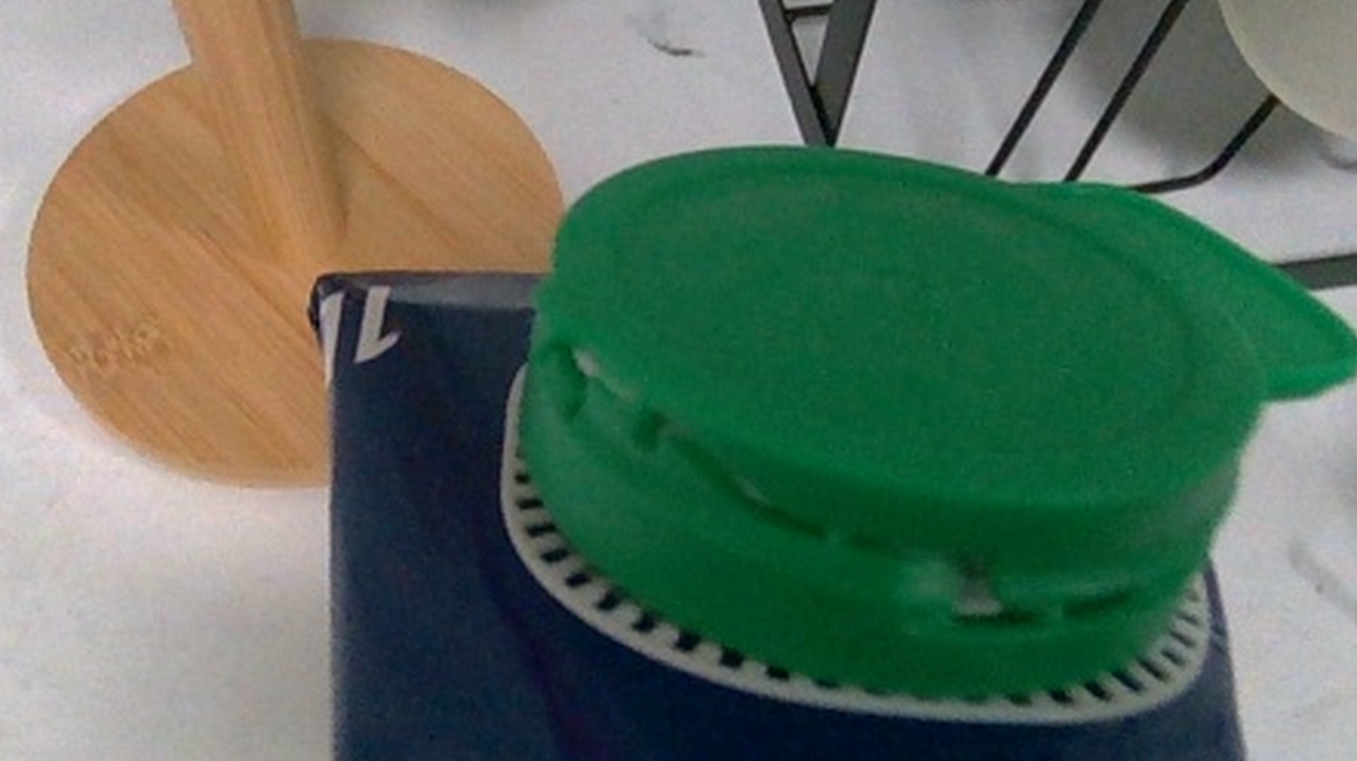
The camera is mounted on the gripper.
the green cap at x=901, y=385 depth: 6.0 cm.
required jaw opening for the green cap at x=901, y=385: 3.6 cm.
